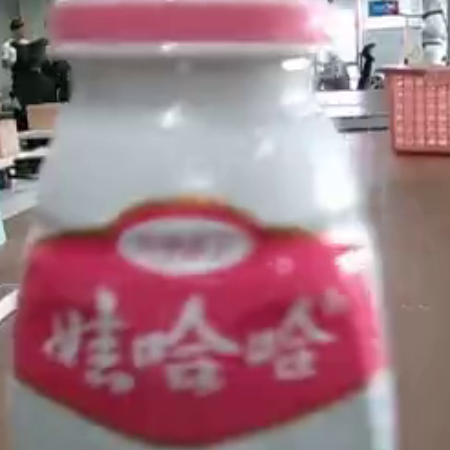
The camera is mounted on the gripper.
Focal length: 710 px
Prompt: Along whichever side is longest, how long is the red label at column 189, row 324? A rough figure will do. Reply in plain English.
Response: Based on the photo, the length of the red label at column 189, row 324 is estimated at 4 centimeters.

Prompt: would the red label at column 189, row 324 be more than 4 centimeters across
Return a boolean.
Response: False

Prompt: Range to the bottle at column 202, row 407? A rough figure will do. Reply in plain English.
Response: The range from the camera to the bottle at column 202, row 407 is 8 centimeters.

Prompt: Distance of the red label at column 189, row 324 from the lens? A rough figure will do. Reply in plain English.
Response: Judging by eye, the red label at column 189, row 324 is 8 centimeters from the camera.

